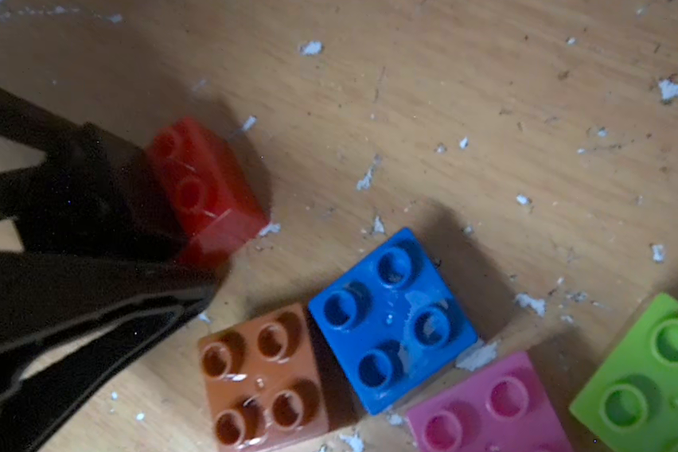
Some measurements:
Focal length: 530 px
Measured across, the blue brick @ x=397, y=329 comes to 1.2 inches.
